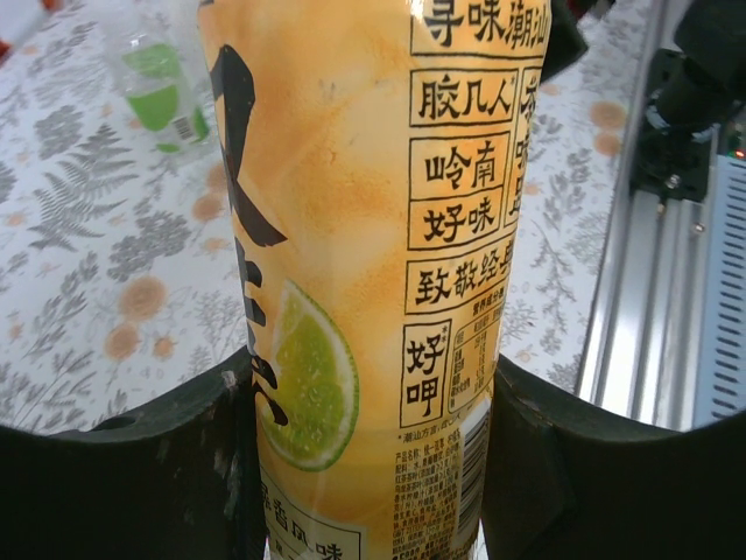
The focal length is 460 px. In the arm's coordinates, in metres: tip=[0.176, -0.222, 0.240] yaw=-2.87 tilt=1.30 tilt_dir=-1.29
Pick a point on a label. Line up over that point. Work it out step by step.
Label: at (374, 119)
Where the gripper would land: (372, 338)
Offset right in the image ~ 0.005 m
Offset up in the image ~ 0.000 m
Image right, in the arm's axes = (cos(yaw), sin(yaw)) = (cos(-2.87), sin(-2.87)) = (-0.963, -0.268)
Image up, in the arm's axes = (-sin(yaw), cos(yaw)) = (0.268, -0.963)
Move = offset right * image right + offset up * image up = 0.005 * (-0.963, -0.268) + 0.000 * (0.268, -0.963) = (-0.005, -0.001) m
Target = tip + move = (0.176, -0.222) + (-0.005, -0.001) = (0.171, -0.223) m
Distance to move = sqrt((-0.005)**2 + (-0.001)**2) = 0.005 m
Already lined up (within 0.02 m)? 0.005 < 0.02, so yes
